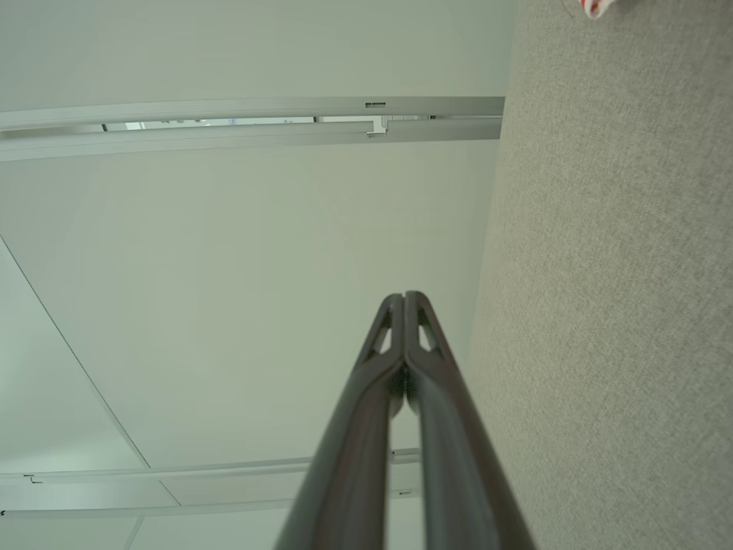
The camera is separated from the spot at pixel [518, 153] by 31.0 cm.
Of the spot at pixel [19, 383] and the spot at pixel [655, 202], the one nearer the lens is the spot at pixel [655, 202].
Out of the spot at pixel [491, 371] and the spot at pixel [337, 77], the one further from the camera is the spot at pixel [337, 77].
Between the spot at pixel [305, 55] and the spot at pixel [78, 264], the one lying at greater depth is the spot at pixel [78, 264].
